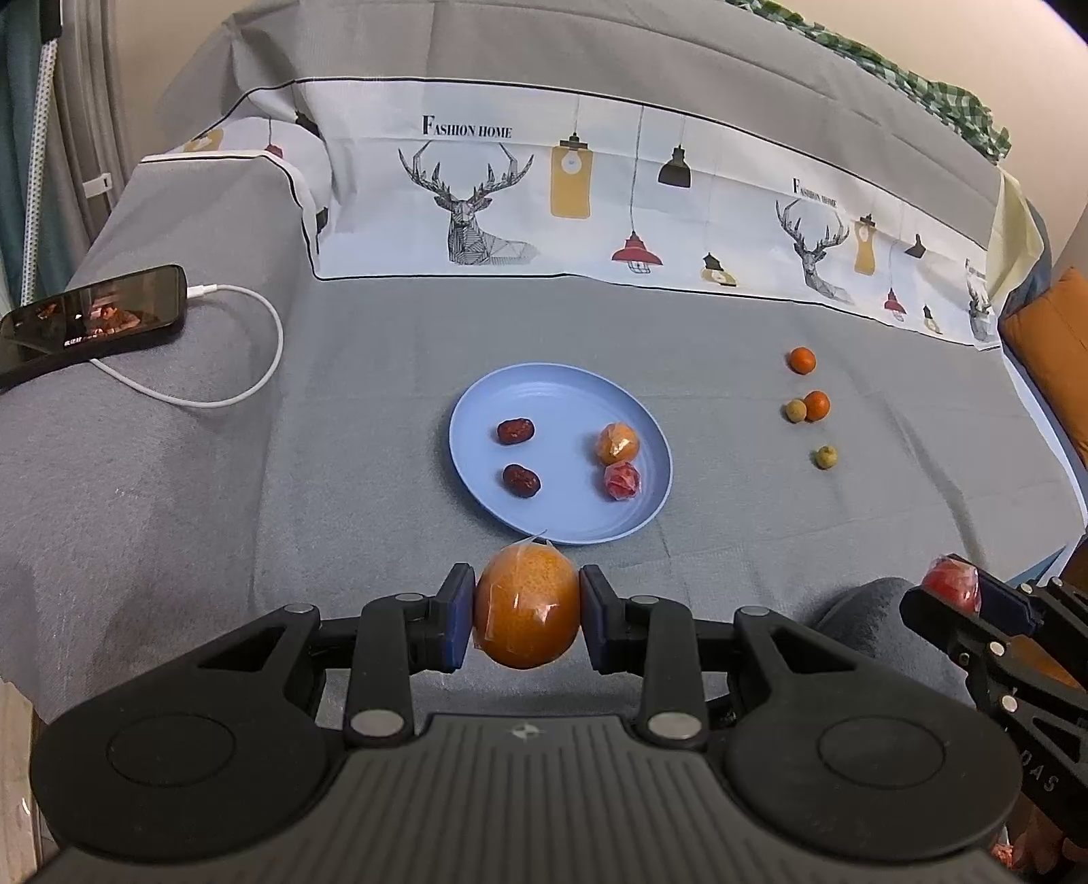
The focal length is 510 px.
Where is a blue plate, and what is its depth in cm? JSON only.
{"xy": [568, 403], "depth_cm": 48.8}
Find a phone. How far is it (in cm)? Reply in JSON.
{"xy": [134, 311], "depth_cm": 24.3}
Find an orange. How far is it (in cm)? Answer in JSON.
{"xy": [817, 403], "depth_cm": 53.9}
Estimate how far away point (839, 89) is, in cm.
58.7
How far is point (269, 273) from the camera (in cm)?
37.9
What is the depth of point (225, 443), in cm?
29.5
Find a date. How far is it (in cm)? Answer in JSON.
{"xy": [523, 483], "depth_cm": 41.0}
